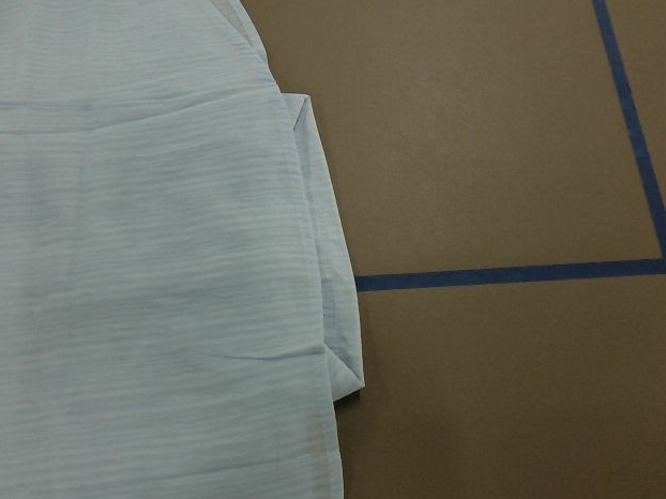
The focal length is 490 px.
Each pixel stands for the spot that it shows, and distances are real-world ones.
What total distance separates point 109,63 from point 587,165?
34.6 centimetres

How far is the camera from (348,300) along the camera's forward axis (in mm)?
300

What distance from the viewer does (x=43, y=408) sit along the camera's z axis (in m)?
0.283

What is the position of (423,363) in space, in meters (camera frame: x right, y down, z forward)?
(0.053, 0.067, 0.289)

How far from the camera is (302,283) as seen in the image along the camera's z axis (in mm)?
303

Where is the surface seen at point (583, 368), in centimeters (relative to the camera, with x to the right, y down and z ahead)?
(14.4, 6.9, 28.6)

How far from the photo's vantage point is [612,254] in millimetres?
309

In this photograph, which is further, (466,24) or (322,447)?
(466,24)

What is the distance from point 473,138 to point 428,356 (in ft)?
0.498

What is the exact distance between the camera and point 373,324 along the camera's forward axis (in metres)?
0.298

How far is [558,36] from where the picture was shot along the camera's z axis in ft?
1.198

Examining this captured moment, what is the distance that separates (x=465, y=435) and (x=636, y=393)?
10.1 centimetres

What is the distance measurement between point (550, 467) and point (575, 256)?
12.5cm

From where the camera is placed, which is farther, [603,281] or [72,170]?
[72,170]

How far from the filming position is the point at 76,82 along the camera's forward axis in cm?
35.9

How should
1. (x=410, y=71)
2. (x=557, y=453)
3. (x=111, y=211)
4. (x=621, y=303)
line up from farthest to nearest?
1. (x=410, y=71)
2. (x=111, y=211)
3. (x=621, y=303)
4. (x=557, y=453)

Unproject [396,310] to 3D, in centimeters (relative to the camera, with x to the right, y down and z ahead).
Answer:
(3.9, 3.7, 30.0)

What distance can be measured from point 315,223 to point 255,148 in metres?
0.067

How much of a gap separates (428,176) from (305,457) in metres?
0.191

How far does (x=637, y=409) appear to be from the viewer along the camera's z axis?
0.910ft

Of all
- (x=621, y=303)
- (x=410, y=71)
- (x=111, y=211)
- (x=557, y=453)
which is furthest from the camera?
(x=410, y=71)

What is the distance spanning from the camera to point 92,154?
33.8cm

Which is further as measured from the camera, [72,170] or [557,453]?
[72,170]
